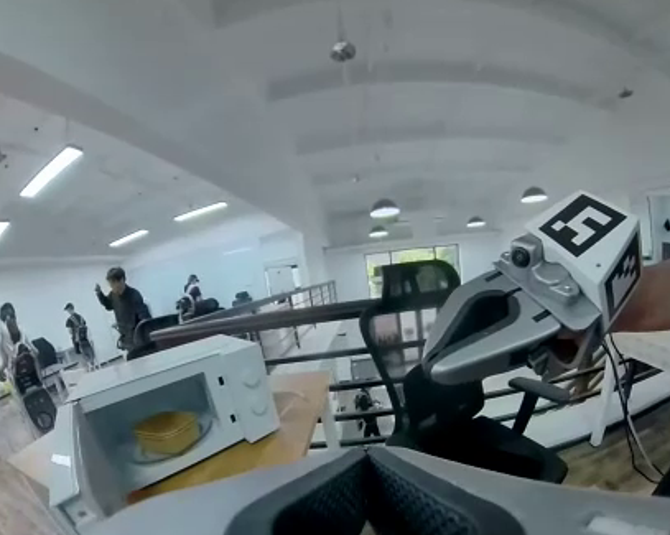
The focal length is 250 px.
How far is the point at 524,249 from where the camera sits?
0.558 ft

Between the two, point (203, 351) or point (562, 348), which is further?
point (203, 351)

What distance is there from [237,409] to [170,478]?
0.240 meters

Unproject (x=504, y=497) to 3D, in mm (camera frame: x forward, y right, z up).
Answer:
(37, 42, -57)

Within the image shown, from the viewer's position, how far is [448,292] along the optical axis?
3.061 feet

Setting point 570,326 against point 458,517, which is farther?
point 570,326

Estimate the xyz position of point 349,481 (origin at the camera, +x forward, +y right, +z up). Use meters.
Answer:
(0.070, 0.003, -0.078)

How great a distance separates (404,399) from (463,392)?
27.0 centimetres

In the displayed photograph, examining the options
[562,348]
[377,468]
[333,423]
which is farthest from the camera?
[333,423]

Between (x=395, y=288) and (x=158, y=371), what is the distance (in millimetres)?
767

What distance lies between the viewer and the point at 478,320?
0.636 feet

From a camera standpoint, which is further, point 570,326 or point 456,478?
point 570,326

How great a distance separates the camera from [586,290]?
0.124 meters

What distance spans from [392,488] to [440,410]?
95.5 centimetres

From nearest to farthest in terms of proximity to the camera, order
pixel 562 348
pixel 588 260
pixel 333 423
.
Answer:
pixel 588 260 → pixel 562 348 → pixel 333 423

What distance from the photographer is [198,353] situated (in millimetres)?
569

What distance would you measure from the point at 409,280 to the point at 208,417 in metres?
0.815

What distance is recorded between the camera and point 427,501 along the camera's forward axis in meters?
0.047

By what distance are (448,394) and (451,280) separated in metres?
0.465

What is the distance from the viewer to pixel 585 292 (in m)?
0.127

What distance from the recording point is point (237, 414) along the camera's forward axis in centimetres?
53.9

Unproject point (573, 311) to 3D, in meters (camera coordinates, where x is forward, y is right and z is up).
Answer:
(0.129, 0.170, -0.024)

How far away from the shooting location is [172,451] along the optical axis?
42.2 centimetres
